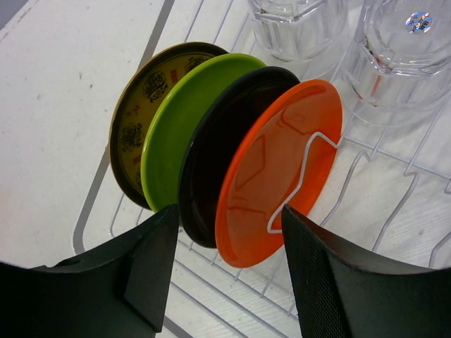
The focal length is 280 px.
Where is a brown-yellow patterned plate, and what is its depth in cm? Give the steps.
Location: (148, 88)
Endpoints: (118, 183), (190, 42)
Size in the image = √((190 − 118)² + (183 − 42)²) = 158 px
Actual size ≈ 11.7 cm
Distance from the camera = focal length × actual size ÷ size in the image = 280 × 11.7 ÷ 158 = 20.7 cm
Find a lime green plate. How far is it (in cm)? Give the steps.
Location: (180, 112)
Endpoints: (143, 191), (232, 53)
Size in the image = √((232 − 143)² + (191 − 53)²) = 164 px
Actual size ≈ 11.1 cm
Distance from the camera = focal length × actual size ÷ size in the image = 280 × 11.1 ÷ 164 = 19.0 cm
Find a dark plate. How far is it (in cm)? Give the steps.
Location: (230, 116)
Endpoints: (185, 229), (267, 66)
Size in the image = √((267 − 185)² + (229 − 66)²) = 182 px
Actual size ≈ 11.7 cm
Distance from the camera = focal length × actual size ÷ size in the image = 280 × 11.7 ÷ 182 = 18.0 cm
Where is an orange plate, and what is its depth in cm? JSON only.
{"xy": [320, 112], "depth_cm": 20.1}
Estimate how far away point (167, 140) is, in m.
0.179
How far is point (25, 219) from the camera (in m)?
0.425
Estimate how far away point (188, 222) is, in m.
0.181
